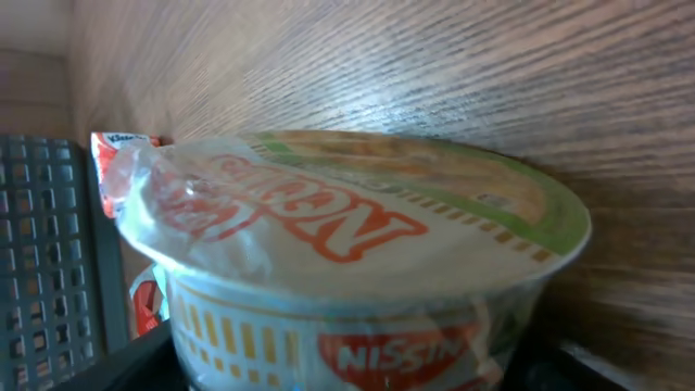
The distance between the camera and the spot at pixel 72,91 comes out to 743 millimeters.
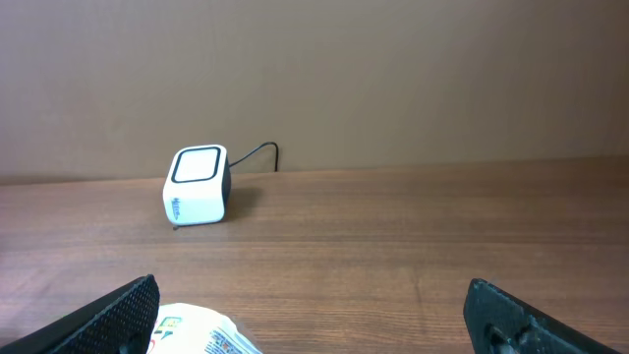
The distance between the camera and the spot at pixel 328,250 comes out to 406 millimeters.
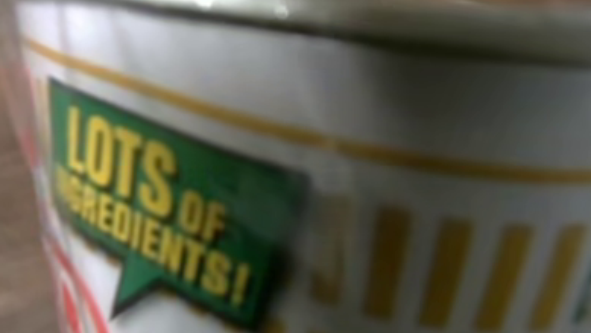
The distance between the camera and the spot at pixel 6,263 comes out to 429 millimeters.
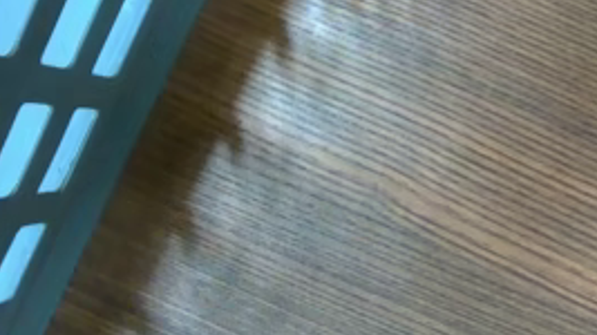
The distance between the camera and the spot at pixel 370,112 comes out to 244 millimeters.
